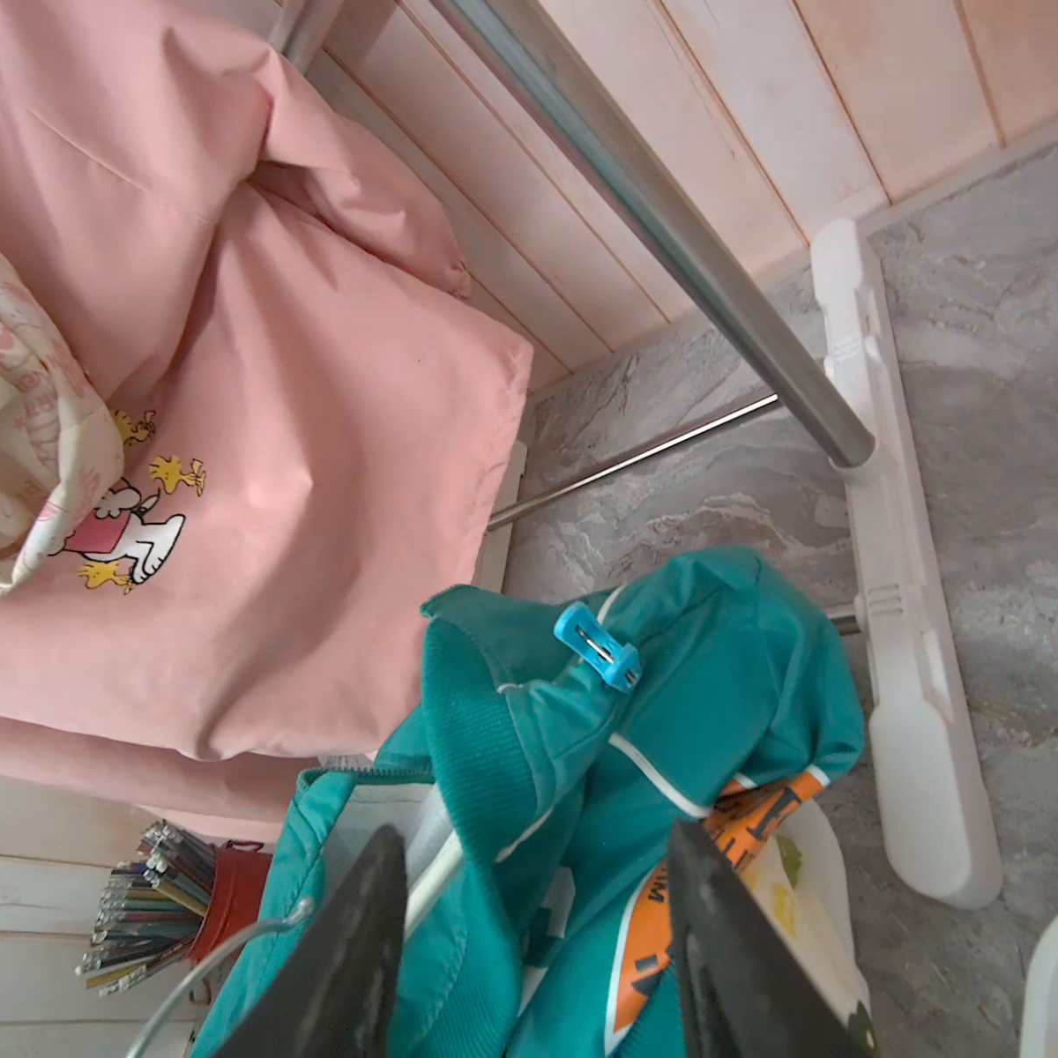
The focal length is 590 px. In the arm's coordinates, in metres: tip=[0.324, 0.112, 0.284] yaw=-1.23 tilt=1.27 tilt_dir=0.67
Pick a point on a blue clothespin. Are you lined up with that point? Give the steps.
Blue clothespin: pixel (596, 645)
Where the gripper would land if lowered straight down: (1017, 961)
Error right in the picture ≈ -0.034 m
Error up in the picture ≈ 0.067 m
Picture right, in the arm's axes = (cos(yaw), sin(yaw)) = (cos(-1.23), sin(-1.23)) = (0.334, -0.942)
Picture up, in the arm's axes = (-sin(yaw), cos(yaw)) = (0.942, 0.334)
Move = error right * picture right + error up * picture up = -0.034 * (0.334, -0.942) + 0.067 * (0.942, 0.334) = (0.052, 0.054) m
New position = tip + move = (0.324, 0.112) + (0.052, 0.054) = (0.376, 0.166) m
Distance to move = sqrt(0.052^2 + 0.054^2) = 0.075 m
Lined up (within 0.02 m)? 0.075 >= 0.02, so no
